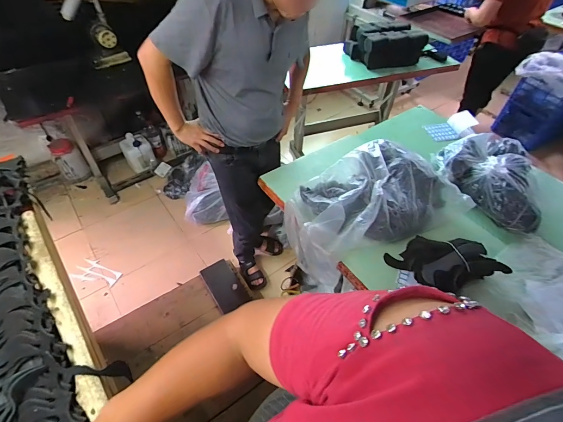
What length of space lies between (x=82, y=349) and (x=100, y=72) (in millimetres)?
1839

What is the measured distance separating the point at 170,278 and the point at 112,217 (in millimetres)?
651

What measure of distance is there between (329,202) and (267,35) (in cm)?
54.3

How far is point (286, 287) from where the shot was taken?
1190 millimetres

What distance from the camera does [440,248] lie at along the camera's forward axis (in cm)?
88.9

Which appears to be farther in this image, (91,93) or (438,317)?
(91,93)

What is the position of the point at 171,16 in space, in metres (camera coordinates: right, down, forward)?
(-0.302, -0.535, 0.839)

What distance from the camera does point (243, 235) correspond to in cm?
140.5

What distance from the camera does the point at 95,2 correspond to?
163.8 cm

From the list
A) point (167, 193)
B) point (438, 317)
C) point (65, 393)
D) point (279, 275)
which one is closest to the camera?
point (438, 317)

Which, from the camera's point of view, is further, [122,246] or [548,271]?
[122,246]

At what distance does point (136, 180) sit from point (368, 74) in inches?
69.56

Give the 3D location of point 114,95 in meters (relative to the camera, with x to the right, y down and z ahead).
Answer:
(-1.075, -0.743, 1.962)

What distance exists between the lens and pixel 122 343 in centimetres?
136.1

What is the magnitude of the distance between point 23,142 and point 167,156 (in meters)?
0.93

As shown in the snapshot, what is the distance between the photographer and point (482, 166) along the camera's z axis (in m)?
1.09

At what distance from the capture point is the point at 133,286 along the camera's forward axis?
1719mm

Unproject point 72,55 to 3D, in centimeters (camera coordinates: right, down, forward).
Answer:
(-120.4, -89.2, 175.3)

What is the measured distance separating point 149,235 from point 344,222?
1.42 m

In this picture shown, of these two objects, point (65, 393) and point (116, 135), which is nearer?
point (65, 393)

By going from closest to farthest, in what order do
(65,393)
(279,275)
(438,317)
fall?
(438,317) < (65,393) < (279,275)

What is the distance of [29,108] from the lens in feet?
5.42

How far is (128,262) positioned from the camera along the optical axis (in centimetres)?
182.5
